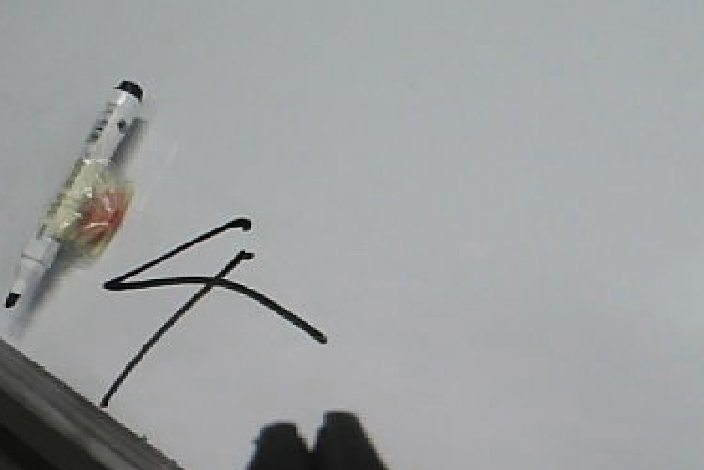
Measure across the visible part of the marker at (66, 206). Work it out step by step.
Real size ≈ 12.9 cm
Endpoints: (10, 306), (136, 85)
Size in pixels = sqrt((136 - 10)^2 + (306 - 85)^2) = 254 px
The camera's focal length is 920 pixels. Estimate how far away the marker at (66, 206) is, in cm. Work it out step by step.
Depth = focal length * real size / size in pixels = 920 * 12.9 / 254 = 46.7 cm
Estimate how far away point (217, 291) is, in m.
0.42
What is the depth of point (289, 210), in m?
0.43
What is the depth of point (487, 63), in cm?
42.8
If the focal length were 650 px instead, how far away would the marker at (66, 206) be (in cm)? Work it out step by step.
Depth = focal length * real size / size in pixels = 650 * 12.9 / 254 = 33.0 cm
